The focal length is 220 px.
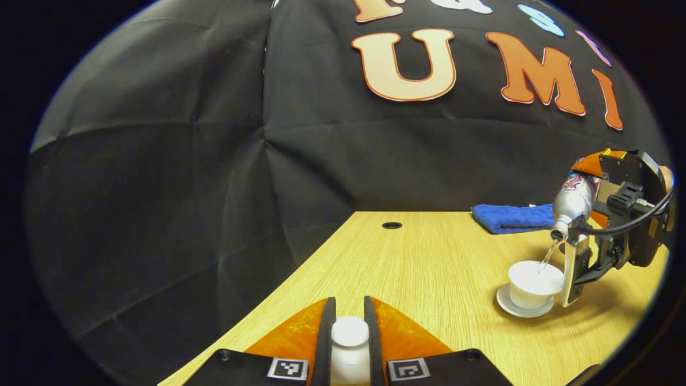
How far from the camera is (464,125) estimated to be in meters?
0.548

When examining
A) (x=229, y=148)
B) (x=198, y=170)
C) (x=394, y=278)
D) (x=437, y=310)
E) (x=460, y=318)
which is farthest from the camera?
(x=229, y=148)

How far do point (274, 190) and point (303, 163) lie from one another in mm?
141

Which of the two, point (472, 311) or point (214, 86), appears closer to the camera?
point (472, 311)

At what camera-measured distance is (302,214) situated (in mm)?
733

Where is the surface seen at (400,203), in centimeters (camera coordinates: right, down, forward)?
(18.5, 3.5, 67.8)

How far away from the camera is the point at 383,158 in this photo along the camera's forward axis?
65.0 centimetres

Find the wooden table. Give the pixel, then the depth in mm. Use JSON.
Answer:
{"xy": [427, 274], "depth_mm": 324}

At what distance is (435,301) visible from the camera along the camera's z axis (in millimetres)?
244

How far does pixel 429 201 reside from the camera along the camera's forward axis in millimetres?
650

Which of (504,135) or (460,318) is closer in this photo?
(460,318)

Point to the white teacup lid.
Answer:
(349, 349)

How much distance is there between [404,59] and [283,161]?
1.775 ft

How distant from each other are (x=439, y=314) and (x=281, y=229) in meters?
0.609

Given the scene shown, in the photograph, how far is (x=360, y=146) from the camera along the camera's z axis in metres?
0.656

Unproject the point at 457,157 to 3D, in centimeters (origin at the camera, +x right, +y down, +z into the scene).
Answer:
(34.2, -12.7, 58.5)

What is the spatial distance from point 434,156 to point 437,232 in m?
0.261

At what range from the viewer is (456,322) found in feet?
0.627

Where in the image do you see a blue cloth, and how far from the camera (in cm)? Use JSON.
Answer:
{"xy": [512, 218], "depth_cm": 42.3}

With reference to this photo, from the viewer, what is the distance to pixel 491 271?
11.47 inches
